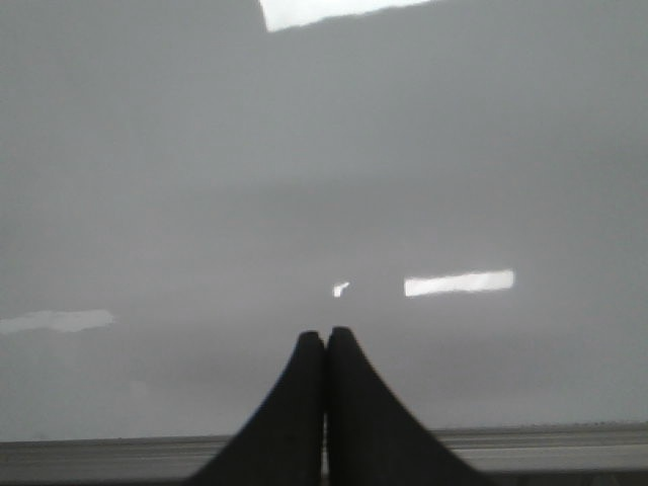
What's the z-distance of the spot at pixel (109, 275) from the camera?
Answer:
approx. 0.238 metres
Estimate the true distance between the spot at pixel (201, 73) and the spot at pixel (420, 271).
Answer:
approx. 0.138 metres
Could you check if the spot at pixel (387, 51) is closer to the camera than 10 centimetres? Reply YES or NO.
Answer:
NO
